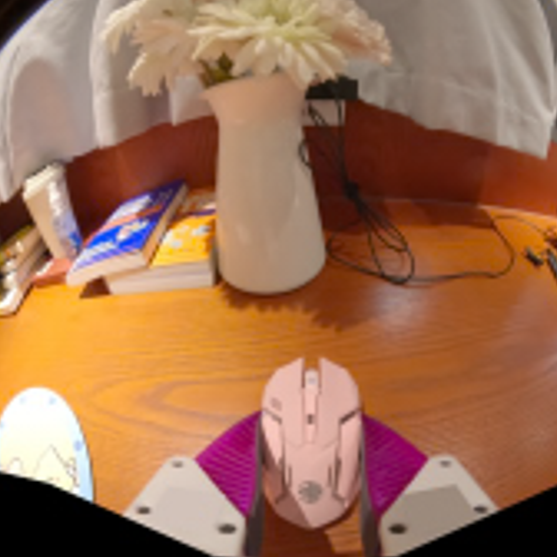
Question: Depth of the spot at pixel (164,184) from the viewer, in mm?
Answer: That's 465 mm.

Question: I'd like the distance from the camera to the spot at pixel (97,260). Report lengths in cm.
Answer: Maybe 31.3 cm.

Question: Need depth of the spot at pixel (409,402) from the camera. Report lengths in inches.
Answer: Around 8.0 in.

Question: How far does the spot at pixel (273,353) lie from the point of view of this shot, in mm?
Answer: Maybe 255 mm.

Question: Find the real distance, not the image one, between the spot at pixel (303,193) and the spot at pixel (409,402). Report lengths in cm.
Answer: About 21.4 cm apart.

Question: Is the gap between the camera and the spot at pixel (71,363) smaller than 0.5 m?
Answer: yep

